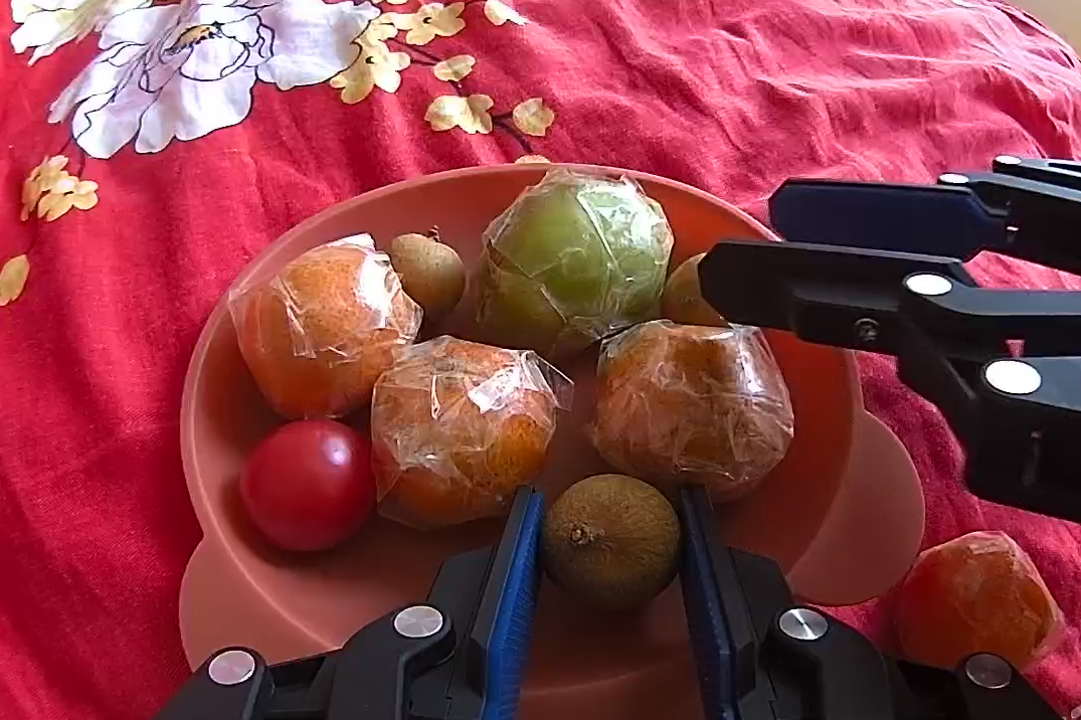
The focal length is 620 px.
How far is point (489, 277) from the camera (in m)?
0.14
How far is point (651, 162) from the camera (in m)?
0.20
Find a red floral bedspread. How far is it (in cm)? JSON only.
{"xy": [532, 18], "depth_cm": 21.9}
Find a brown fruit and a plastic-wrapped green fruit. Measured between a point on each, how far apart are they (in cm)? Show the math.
Brown fruit: at (609, 540), depth: about 10.5 cm
Plastic-wrapped green fruit: at (576, 258), depth: about 13.5 cm
Difference across the image: about 5.4 cm
Depth difference = 13.5 - 10.5 = 3.0 cm
Total distance = sqrt(difference across the image^2 + depth difference^2) = sqrt(5.4^2 + 3.0^2) = 6.2 cm
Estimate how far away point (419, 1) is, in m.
0.21
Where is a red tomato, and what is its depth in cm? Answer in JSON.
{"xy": [308, 477], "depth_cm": 10.8}
